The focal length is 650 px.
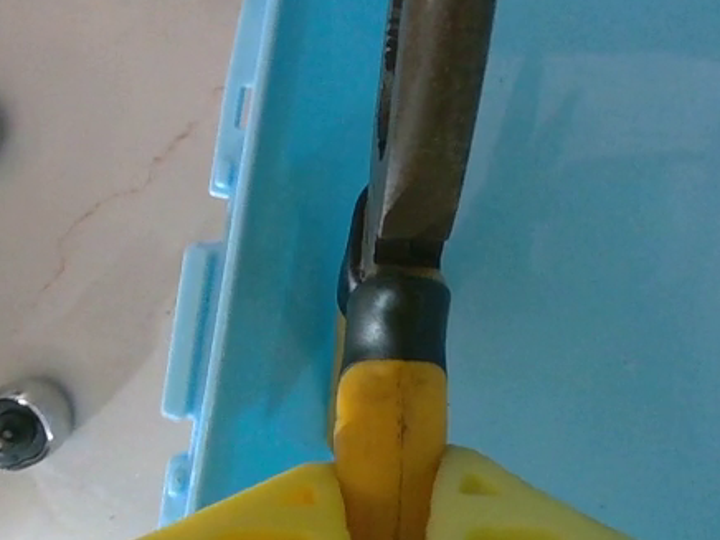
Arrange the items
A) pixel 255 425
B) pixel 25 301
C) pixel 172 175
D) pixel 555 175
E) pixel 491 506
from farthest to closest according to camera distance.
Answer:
1. pixel 25 301
2. pixel 172 175
3. pixel 555 175
4. pixel 255 425
5. pixel 491 506

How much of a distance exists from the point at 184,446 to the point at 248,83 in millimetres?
136

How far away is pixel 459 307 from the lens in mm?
166

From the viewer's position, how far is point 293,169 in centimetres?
11.9

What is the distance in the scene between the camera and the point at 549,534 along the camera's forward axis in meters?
0.070

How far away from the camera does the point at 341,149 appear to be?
13.6cm

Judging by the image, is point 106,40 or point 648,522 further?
point 106,40

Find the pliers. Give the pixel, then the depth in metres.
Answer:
(430, 81), 0.082 metres

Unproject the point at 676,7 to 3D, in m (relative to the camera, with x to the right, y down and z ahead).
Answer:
(0.072, -0.060, 0.143)

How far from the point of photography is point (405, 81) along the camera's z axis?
3.31 inches

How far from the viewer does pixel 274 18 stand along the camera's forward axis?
103 millimetres

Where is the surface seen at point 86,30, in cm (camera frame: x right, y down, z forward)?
(-8.4, -7.4, 20.1)

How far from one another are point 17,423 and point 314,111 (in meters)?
0.152

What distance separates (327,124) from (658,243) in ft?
0.271

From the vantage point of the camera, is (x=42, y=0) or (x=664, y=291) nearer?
(x=664, y=291)

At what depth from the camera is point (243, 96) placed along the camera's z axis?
10.8 cm

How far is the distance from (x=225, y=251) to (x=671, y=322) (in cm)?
10.5

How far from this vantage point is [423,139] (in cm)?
8.4
